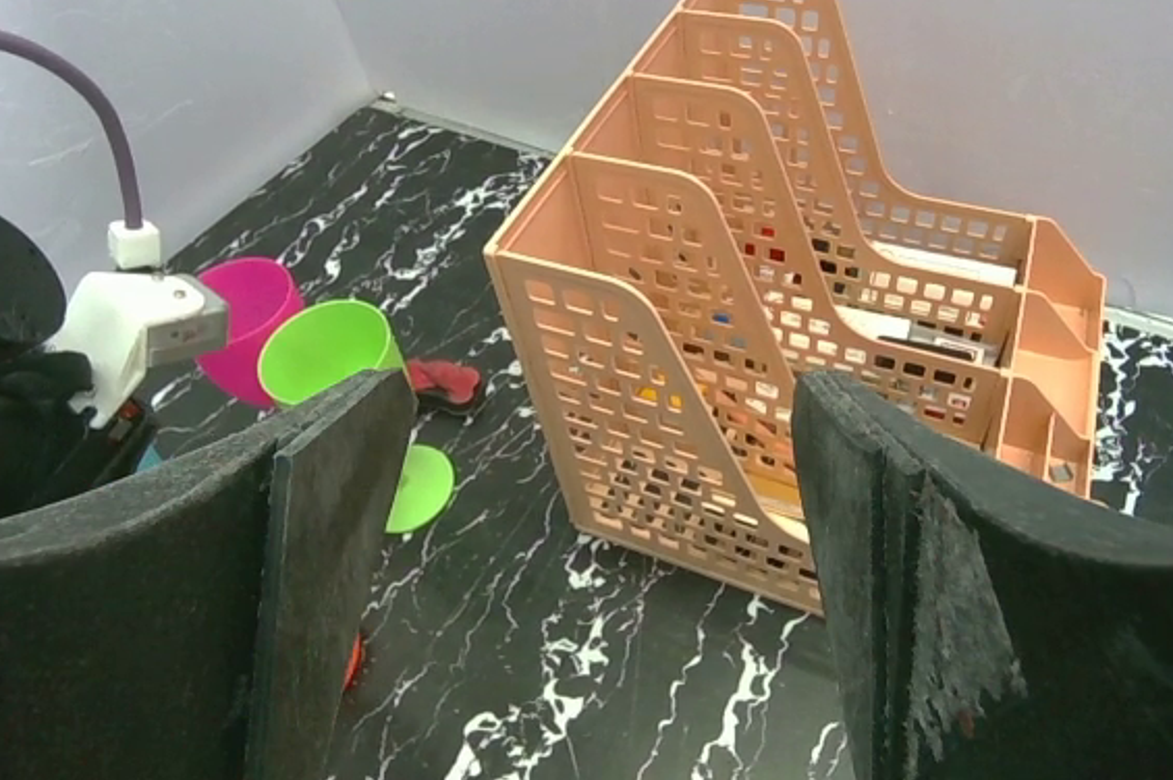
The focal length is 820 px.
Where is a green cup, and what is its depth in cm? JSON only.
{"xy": [333, 341], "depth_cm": 53.7}
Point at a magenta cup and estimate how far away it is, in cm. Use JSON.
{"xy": [258, 289], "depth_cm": 57.2}
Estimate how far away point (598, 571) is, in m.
0.56
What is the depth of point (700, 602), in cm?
53.5
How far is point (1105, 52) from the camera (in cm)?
56.3
